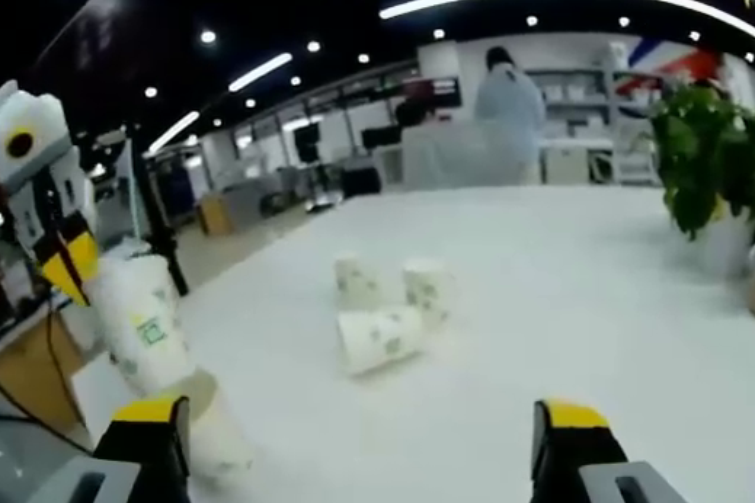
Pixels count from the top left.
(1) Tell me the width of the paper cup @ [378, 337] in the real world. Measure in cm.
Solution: About 5.5 cm across.
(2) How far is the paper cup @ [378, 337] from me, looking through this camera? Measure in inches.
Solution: 11.5 in, roughly.
